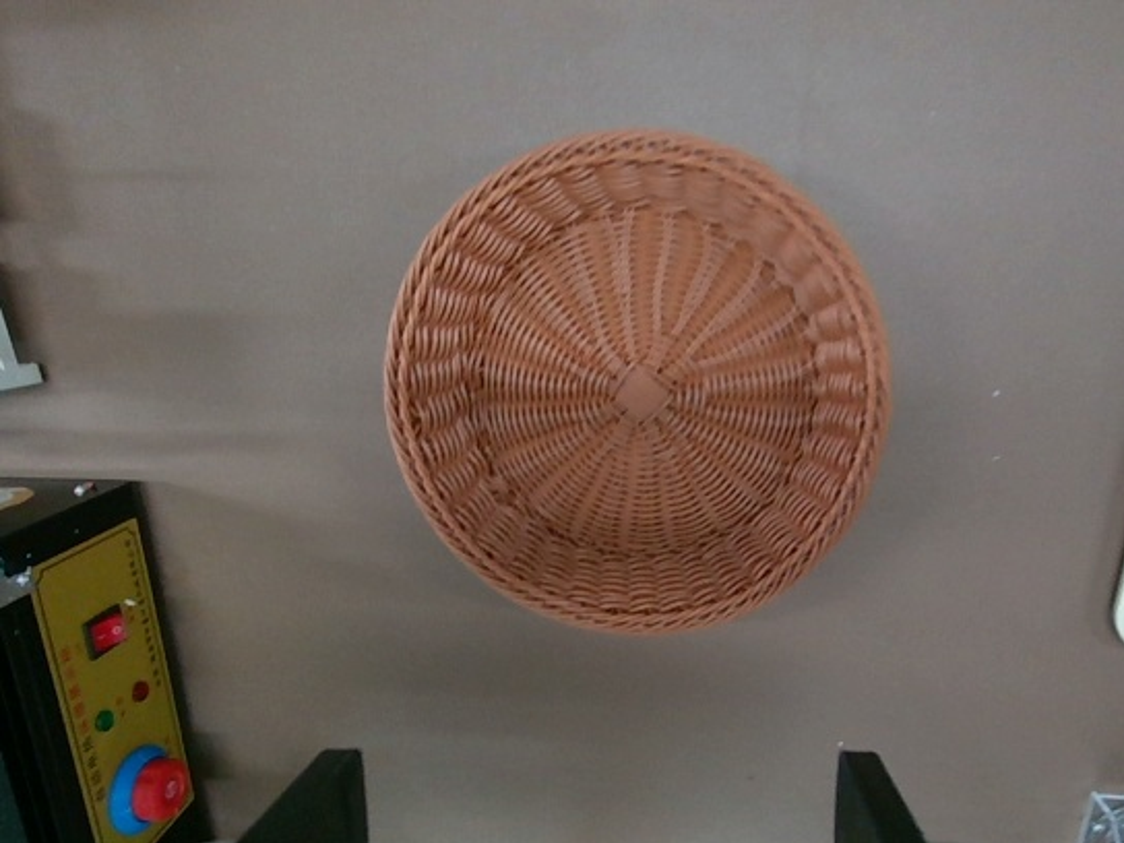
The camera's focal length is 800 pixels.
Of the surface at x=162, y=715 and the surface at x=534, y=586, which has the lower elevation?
surface at x=162, y=715

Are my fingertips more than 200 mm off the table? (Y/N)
Y

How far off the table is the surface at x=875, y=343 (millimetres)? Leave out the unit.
58

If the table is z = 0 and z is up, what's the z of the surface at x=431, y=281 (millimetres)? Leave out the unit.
52

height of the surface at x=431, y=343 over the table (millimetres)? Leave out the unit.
41

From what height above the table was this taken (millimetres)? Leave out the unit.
514

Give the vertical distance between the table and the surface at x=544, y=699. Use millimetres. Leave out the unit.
0

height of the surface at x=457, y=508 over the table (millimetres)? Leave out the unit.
46

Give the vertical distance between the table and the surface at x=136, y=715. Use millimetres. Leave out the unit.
57

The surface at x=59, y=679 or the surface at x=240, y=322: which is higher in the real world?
surface at x=59, y=679

